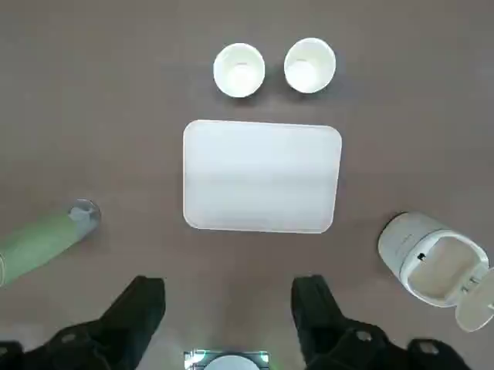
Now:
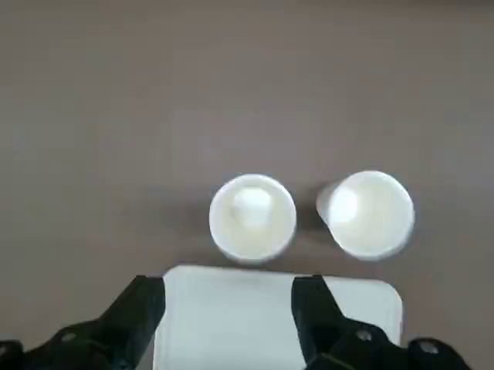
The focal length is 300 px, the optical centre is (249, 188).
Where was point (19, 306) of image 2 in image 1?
[96, 151]
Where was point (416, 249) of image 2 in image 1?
[353, 104]
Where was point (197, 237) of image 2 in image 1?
[207, 100]
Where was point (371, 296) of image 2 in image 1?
[322, 136]
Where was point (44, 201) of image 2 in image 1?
[102, 80]
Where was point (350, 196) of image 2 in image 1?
[308, 67]
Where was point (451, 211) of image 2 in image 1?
[377, 77]
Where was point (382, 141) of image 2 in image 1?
[331, 27]
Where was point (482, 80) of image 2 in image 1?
out of view
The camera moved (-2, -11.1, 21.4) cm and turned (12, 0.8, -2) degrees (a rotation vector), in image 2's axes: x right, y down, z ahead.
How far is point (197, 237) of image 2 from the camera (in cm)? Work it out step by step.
Match in image 1: (207, 100)
Lens distortion: small
With the camera's turn undone = (207, 100) rotated by (-12, -0.8, 2) degrees = (206, 164)
Shift in y = 164 - 237 = -73 px
Pixels from centre = 164 - 188 = -24 px
Depth = (focal length · move down - pixels from centre · move ahead) / shift = (300 · (-11.1) - (-24) · 21.4) / (-73) = (-3330 - (-513.6)) / (-73) = -2816.4 / (-73) = 38.6 cm
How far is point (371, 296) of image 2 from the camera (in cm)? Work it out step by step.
Match in image 1: (322, 136)
Lens distortion: small
With the camera's turn undone = (322, 136) rotated by (-12, -0.8, 2) degrees = (317, 202)
Shift in y = 202 - 296 = -94 px
Pixels from centre = 202 - 188 = 14 px
Depth = (focal length · move down - pixels from centre · move ahead) / shift = (300 · (-11.1) - 14 · 21.4) / (-94) = (-3330 - 299.6) / (-94) = -3629.6 / (-94) = 38.6 cm
